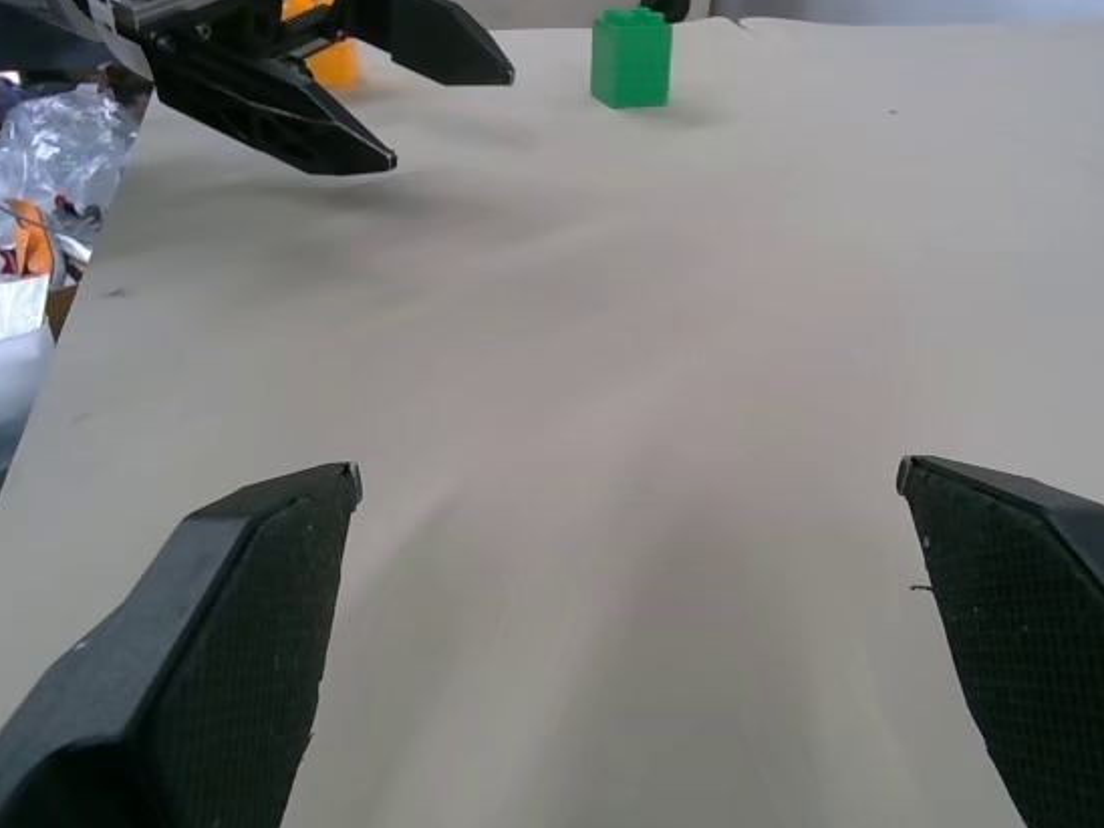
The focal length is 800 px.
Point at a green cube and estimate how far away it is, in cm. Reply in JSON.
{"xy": [629, 41], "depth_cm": 38.3}
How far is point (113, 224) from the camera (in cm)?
24.1
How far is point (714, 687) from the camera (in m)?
0.124
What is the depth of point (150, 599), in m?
0.065
